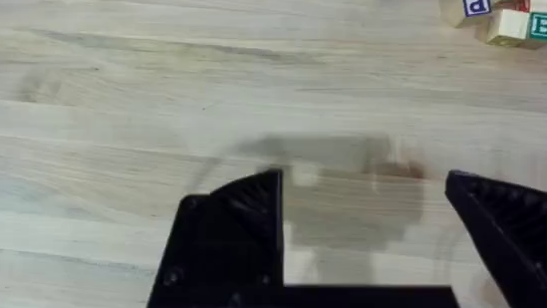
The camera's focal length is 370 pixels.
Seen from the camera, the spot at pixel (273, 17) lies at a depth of 44.4 cm.
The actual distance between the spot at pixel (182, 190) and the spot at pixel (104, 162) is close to 10.1 cm.
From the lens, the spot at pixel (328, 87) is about 43.4 cm away.
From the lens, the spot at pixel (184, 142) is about 44.2 cm away.
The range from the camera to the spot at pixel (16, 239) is 44.8 cm.
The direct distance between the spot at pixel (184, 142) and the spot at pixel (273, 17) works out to 18.6 cm.
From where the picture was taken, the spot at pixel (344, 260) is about 42.2 cm away.
